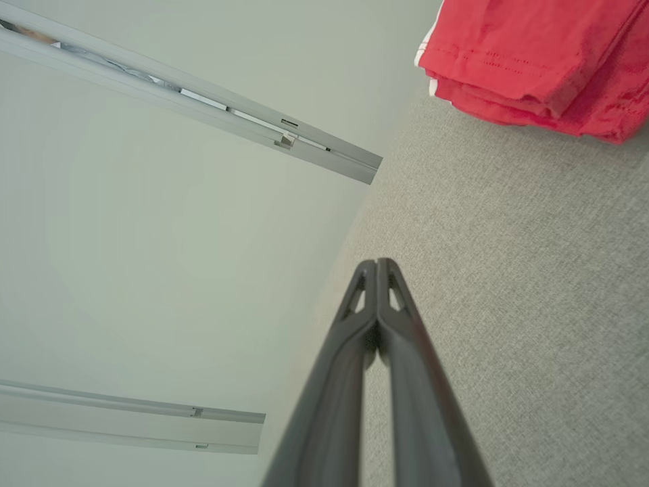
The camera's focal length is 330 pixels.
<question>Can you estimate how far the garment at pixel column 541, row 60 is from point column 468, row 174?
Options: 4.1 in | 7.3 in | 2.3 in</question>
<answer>4.1 in</answer>
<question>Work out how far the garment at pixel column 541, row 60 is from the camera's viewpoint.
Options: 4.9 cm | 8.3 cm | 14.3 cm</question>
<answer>14.3 cm</answer>
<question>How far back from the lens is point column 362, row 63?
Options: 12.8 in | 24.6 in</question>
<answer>24.6 in</answer>
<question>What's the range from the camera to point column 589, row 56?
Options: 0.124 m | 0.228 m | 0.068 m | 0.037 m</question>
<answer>0.124 m</answer>
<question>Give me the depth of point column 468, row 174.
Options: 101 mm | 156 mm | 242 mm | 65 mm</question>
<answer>242 mm</answer>
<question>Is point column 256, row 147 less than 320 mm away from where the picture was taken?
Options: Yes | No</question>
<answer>No</answer>
